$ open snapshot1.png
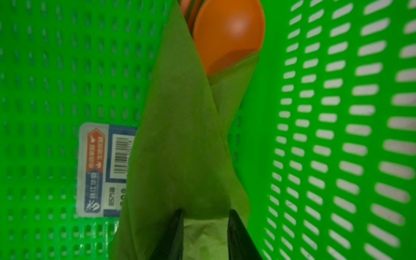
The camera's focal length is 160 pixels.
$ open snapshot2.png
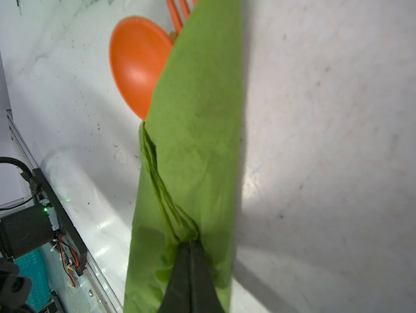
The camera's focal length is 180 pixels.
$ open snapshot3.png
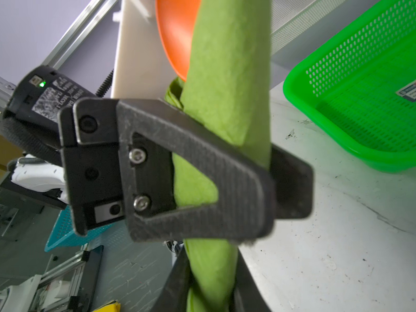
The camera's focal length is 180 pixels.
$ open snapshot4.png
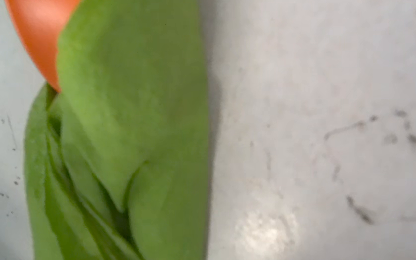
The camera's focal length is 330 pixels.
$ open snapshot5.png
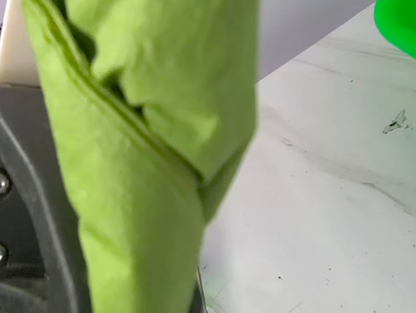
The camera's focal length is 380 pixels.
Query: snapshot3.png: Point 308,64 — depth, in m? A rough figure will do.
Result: Roughly 0.36 m
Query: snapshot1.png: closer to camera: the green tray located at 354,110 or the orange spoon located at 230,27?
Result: The green tray
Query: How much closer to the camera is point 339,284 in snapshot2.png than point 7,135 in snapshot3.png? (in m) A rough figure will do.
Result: 0.06 m
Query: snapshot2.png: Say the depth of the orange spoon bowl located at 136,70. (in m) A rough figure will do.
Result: Roughly 0.08 m
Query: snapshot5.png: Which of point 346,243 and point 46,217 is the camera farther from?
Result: Point 346,243
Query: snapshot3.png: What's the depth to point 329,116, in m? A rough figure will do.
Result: Roughly 0.37 m
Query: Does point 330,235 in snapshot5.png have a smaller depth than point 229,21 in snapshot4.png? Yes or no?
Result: No
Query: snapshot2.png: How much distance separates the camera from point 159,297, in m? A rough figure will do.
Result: Roughly 0.09 m
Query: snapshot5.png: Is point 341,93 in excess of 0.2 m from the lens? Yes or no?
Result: Yes
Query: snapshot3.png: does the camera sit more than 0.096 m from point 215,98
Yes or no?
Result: No
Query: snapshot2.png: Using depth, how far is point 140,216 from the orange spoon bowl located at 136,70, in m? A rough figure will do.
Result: Roughly 0.07 m
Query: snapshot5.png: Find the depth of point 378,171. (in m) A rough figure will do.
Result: Roughly 0.42 m
